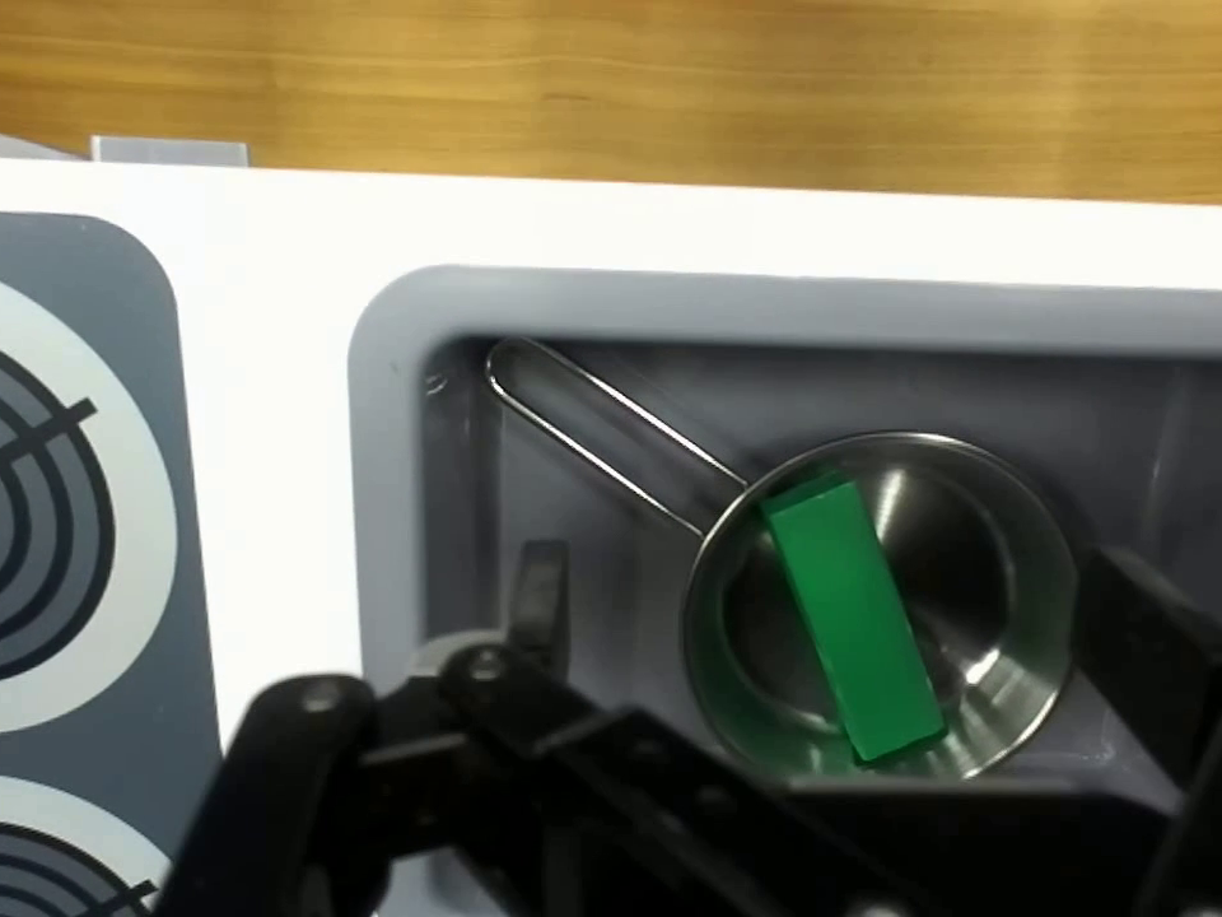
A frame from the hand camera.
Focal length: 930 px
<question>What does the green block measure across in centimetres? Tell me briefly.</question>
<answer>Edge to edge, the green block spans 3.0 centimetres.</answer>
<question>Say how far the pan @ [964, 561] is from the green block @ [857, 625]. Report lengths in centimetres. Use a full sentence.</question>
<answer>Taking depth into account, the pan and the green block are 4.1 centimetres apart.</answer>
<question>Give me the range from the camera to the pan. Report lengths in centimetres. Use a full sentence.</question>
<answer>As far as I can tell, the pan is 29.2 centimetres from the camera.</answer>
